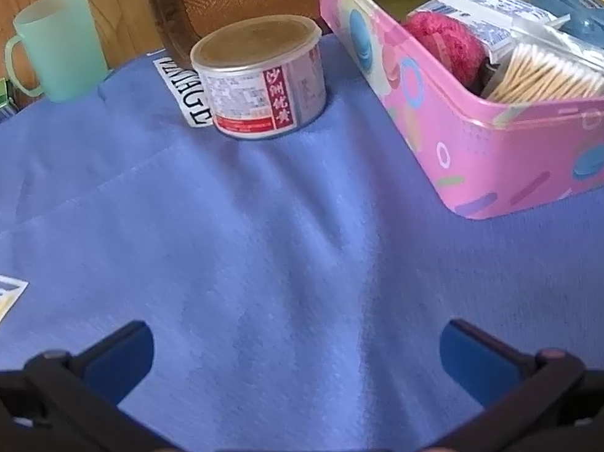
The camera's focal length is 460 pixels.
(1) Which way should I slide the picture under the crop box to centre the pink biscuit tin @ column 539, row 159, right or left?
Solution: left
(2) If one sentence says the blue plastic case @ column 579, row 15 is not left of centre and another says the blue plastic case @ column 579, row 15 is not right of centre, which sentence is correct, the first or the second?
Solution: the first
(3) To look directly at the blue plastic case @ column 579, row 15, should a person facing the camera head-on turn right or left?
Solution: left
(4) Which image direction, left or right, takes a centred tool away from the pink biscuit tin @ column 539, row 159?
Solution: left
(5) Pushing the green mug from its left side in the image, would it travel toward the middle or the edge of the photo?
Solution: the middle
